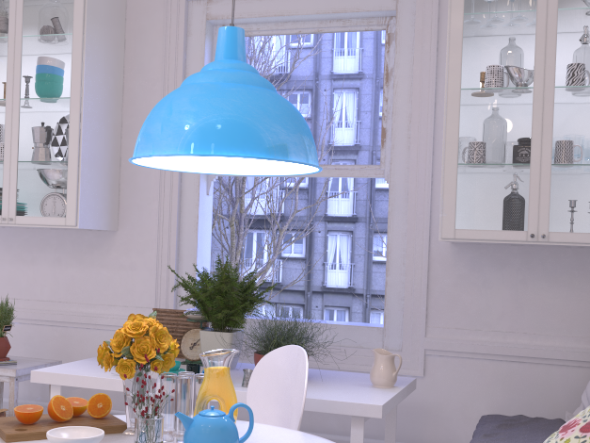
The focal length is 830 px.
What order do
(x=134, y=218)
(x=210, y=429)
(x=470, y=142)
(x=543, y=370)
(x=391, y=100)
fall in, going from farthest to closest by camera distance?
(x=134, y=218) → (x=391, y=100) → (x=543, y=370) → (x=470, y=142) → (x=210, y=429)

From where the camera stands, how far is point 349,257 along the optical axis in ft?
24.9

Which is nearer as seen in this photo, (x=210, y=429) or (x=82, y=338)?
(x=210, y=429)

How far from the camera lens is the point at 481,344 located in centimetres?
390

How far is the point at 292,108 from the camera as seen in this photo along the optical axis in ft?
7.78

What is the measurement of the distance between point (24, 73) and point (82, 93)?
355 millimetres

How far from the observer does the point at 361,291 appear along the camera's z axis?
24.7 ft

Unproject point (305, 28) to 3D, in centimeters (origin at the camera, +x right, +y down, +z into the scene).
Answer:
(5, -100, 441)

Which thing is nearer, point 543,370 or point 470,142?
point 470,142

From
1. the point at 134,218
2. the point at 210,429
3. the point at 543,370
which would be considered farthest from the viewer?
the point at 134,218

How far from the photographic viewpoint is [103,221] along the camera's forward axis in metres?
4.41

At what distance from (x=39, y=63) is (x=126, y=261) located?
3.66 feet

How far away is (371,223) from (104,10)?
12.3 feet

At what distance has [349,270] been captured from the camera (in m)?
7.57

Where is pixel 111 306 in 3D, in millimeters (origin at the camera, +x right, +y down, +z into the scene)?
(-1002, 465, 4531)

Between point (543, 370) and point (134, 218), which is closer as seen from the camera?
point (543, 370)

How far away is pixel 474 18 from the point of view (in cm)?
361

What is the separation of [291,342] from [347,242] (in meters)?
4.25

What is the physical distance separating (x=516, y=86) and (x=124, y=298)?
2313 millimetres

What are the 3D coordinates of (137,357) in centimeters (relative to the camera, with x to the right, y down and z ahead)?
(-43, 37, 227)

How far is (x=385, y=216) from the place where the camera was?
24.6ft

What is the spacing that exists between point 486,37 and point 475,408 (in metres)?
1.70

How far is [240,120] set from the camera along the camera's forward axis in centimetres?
223
